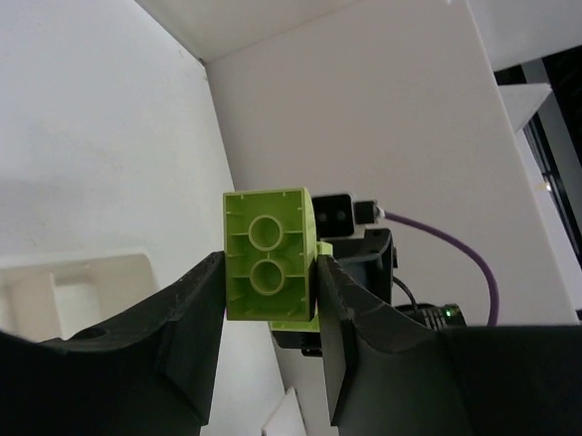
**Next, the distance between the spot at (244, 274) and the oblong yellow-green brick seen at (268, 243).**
about 1.4 centimetres

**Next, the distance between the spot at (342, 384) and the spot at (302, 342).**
about 20.0 centimetres

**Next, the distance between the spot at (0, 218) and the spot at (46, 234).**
about 4.0 centimetres

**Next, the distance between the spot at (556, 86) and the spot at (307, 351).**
about 355.2 centimetres

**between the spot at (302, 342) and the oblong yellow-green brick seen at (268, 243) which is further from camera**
the spot at (302, 342)

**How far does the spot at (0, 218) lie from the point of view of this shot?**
about 28.7 centimetres

